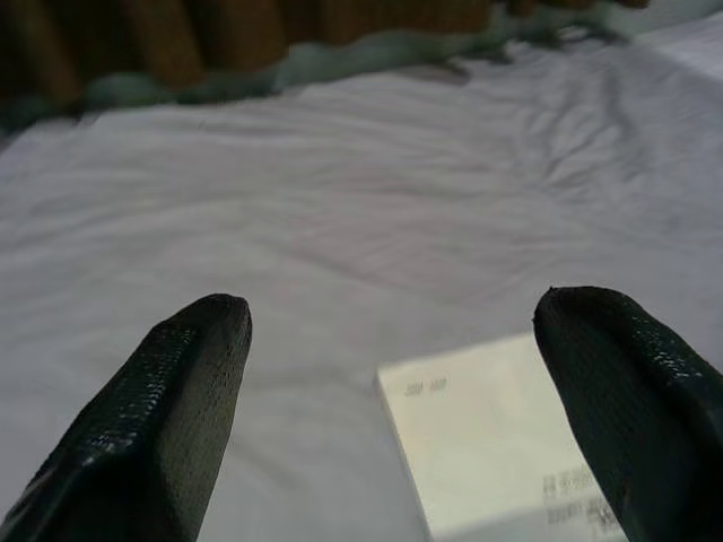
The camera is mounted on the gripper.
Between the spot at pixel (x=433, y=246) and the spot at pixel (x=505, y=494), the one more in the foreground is the spot at pixel (x=505, y=494).
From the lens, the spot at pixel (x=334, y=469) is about 35.6 cm away.
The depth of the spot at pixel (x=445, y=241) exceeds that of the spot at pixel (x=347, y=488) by 20.8 cm.
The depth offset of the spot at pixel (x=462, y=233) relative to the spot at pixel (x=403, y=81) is -32.6 cm.
